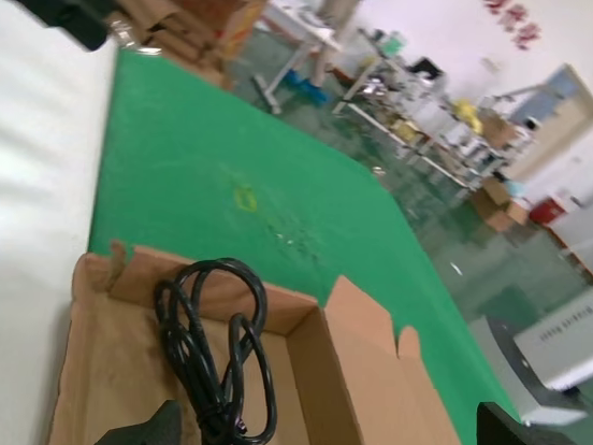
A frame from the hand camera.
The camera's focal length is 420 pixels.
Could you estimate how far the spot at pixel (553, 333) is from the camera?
It's roughly 2.054 metres from the lens.
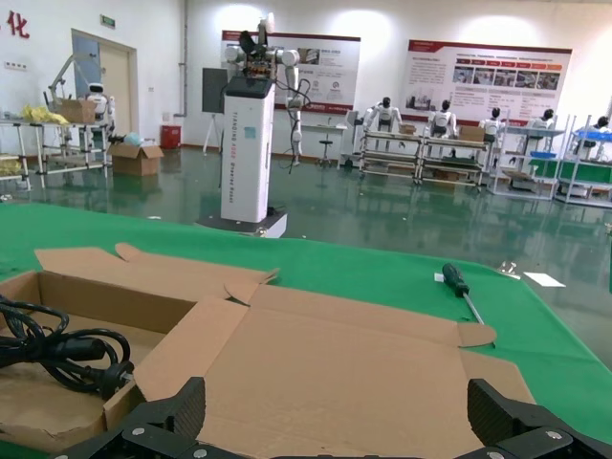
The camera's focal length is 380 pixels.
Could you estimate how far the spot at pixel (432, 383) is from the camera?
It's roughly 0.366 metres from the lens.
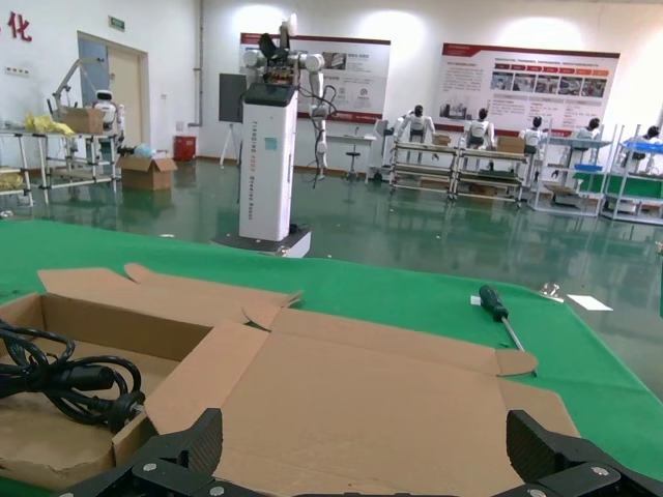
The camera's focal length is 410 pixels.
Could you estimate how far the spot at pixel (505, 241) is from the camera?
It's roughly 4.077 metres from the lens.
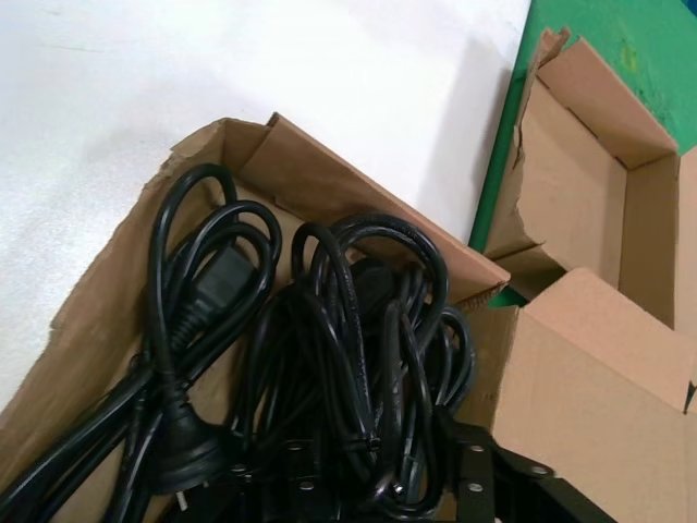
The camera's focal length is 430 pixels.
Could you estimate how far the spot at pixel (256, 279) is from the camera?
It's roughly 0.223 metres from the lens.
